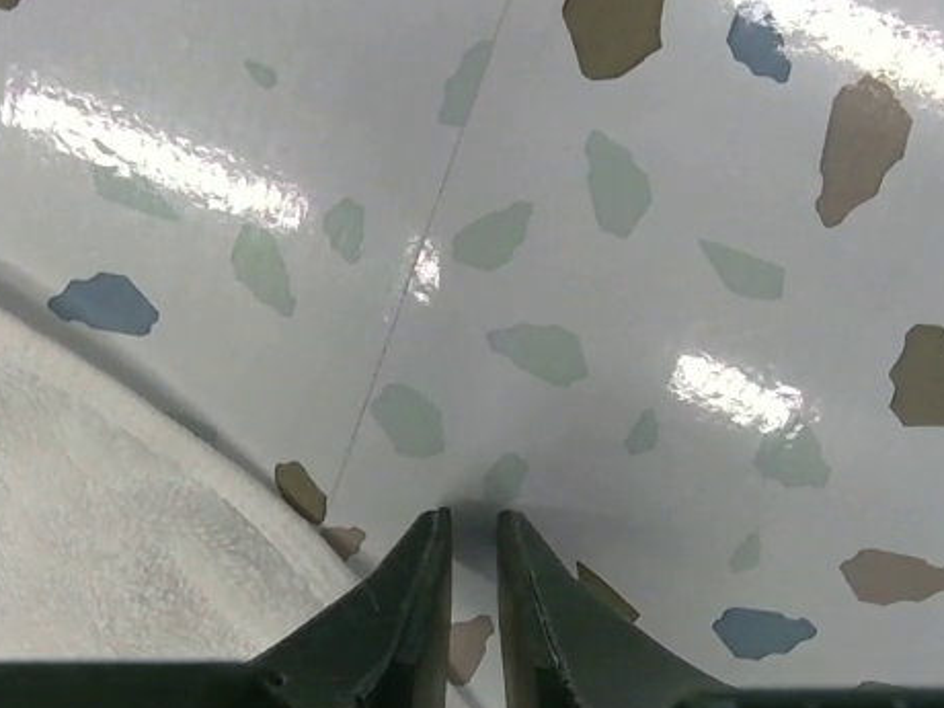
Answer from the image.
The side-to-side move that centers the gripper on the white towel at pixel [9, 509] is 9.4 cm to the left.
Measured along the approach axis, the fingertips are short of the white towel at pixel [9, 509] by 1.0 cm.
